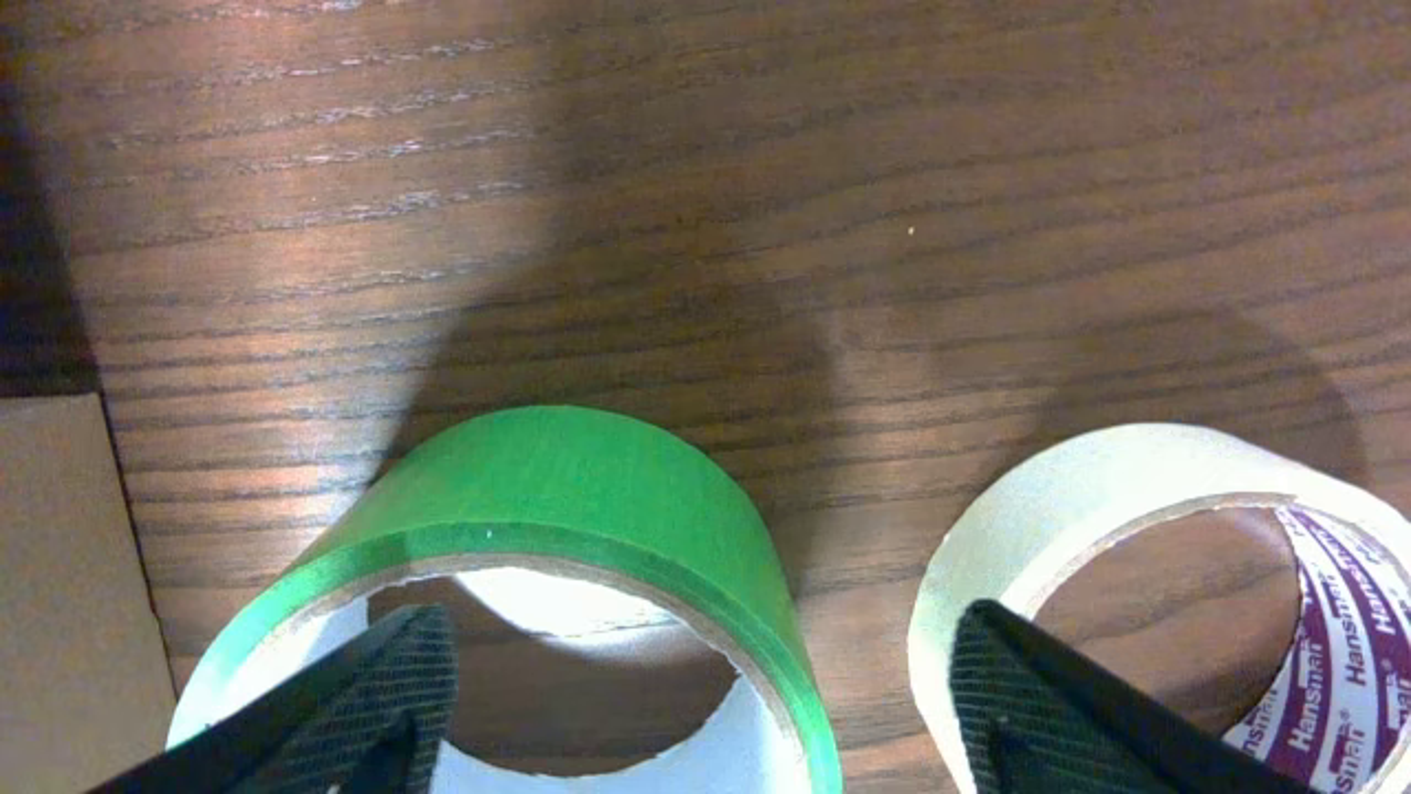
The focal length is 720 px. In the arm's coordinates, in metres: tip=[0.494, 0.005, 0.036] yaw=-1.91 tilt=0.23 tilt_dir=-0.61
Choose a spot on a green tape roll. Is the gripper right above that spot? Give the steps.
Green tape roll: pixel (561, 492)
Where the gripper would land: (697, 656)
Error right in the picture ~ -0.018 m
Error up in the picture ~ 0.020 m
Picture right, in the arm's axes = (cos(yaw), sin(yaw)) = (cos(-1.91), sin(-1.91)) = (-0.333, -0.943)
Picture up, in the arm's axes = (-sin(yaw), cos(yaw)) = (0.943, -0.333)
Move = error right * picture right + error up * picture up = -0.018 * (-0.333, -0.943) + 0.020 * (0.943, -0.333) = (0.025, 0.010) m
New position = tip + move = (0.494, 0.005) + (0.025, 0.010) = (0.519, 0.015) m
Distance to move = sqrt(0.025**2 + 0.010**2) = 0.027 m
Lined up (within 0.02 m)? 0.027 >= 0.02, so no
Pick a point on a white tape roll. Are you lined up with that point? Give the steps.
White tape roll: pixel (1134, 475)
Where the gripper would land: (697, 656)
Error right in the picture ~ 0.078 m
Error up in the picture ~ 0.015 m
Picture right, in the arm's axes = (cos(yaw), sin(yaw)) = (cos(-1.91), sin(-1.91)) = (-0.333, -0.943)
Picture up, in the arm's axes = (-sin(yaw), cos(yaw)) = (0.943, -0.333)
Move = error right * picture right + error up * picture up = 0.078 * (-0.333, -0.943) + 0.015 * (0.943, -0.333) = (-0.012, -0.079) m
New position = tip + move = (0.494, 0.005) + (-0.012, -0.079) = (0.482, -0.074) m
Distance to move = sqrt((-0.012)**2 + (-0.079)**2) = 0.080 m
Lined up (within 0.02 m)? 0.080 >= 0.02, so no
